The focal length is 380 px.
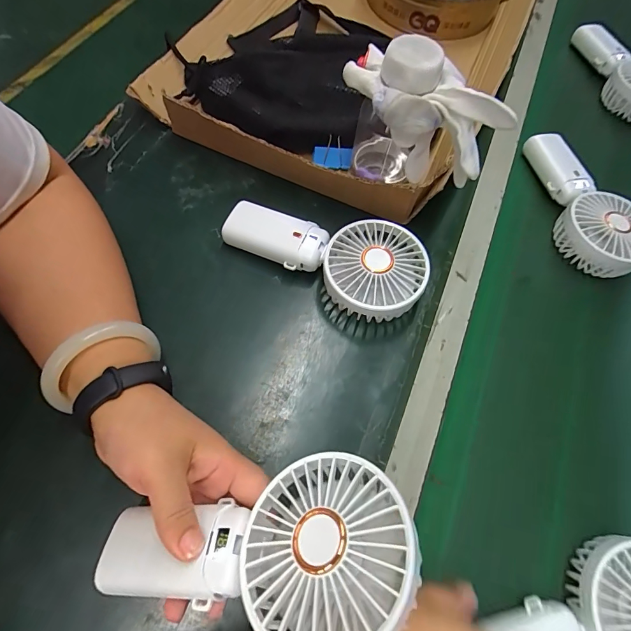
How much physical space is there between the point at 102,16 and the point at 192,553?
1.769 meters

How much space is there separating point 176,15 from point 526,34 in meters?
1.419

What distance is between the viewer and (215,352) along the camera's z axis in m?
0.321

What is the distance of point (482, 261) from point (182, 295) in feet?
0.961

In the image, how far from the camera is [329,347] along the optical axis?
336 millimetres

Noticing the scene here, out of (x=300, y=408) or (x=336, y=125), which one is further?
(x=336, y=125)

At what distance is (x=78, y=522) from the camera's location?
28.7 centimetres

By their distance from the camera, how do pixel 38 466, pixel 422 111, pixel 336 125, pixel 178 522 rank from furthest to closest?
1. pixel 336 125
2. pixel 38 466
3. pixel 422 111
4. pixel 178 522

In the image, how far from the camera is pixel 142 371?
0.847 ft

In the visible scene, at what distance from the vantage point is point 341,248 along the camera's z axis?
32.3cm

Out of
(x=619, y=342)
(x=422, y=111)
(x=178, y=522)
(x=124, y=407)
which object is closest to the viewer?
(x=178, y=522)

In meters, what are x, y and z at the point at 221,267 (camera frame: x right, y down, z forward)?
(-0.088, -0.046, 0.352)

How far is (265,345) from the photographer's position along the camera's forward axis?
1.080ft

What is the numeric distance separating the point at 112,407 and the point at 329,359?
16.6cm

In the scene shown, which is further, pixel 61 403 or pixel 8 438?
pixel 8 438

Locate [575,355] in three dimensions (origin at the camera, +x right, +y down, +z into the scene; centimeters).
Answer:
(29.4, 4.3, 43.5)

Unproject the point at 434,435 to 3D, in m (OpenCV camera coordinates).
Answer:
(0.098, 0.098, 0.323)

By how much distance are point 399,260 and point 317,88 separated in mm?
211

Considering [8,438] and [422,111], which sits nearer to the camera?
[422,111]

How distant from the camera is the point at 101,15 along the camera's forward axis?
4.266ft

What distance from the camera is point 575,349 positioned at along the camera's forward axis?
433 mm

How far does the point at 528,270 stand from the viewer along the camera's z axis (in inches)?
15.97

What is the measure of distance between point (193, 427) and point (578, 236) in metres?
0.394
